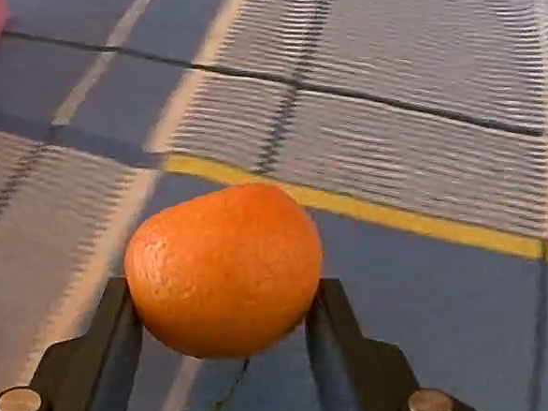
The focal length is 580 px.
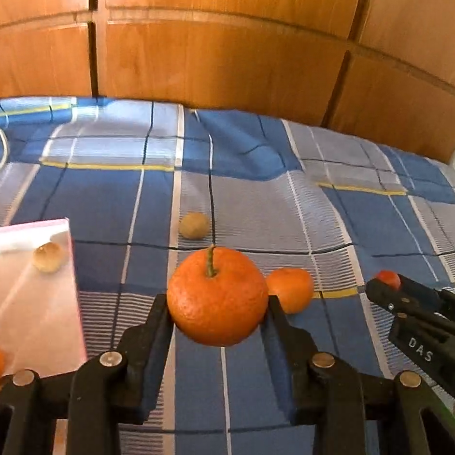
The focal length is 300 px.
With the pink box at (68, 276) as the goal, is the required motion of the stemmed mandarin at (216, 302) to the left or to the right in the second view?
left
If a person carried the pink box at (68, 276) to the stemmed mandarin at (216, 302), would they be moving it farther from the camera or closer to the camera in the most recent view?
closer
